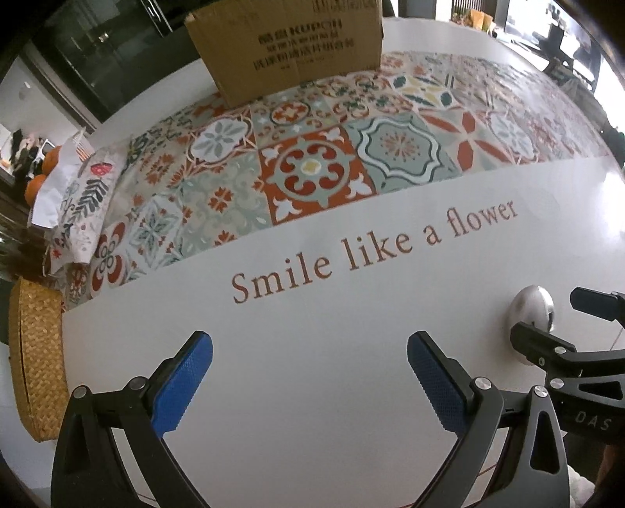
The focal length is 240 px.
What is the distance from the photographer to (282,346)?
0.554 feet

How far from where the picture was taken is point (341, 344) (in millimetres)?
163

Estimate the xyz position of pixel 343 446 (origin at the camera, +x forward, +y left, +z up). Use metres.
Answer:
(0.138, -0.024, -0.133)

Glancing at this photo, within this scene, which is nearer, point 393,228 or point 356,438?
point 356,438

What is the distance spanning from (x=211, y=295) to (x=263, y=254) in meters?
0.057

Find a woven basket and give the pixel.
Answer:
(35, 359)

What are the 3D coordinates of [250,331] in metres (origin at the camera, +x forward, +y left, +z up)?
(0.176, 0.045, -0.050)

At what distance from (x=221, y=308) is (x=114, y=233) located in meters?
0.211

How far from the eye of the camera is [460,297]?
0.514 feet

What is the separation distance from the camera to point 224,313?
183 millimetres

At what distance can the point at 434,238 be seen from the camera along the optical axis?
6.83 inches

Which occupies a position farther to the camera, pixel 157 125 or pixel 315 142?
pixel 157 125

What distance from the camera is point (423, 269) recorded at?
0.168 m

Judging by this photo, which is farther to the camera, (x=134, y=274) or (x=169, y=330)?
(x=134, y=274)

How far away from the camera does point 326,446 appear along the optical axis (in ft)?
0.461

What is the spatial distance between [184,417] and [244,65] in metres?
0.380

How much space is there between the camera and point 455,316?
153 mm

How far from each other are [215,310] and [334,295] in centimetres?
9.8
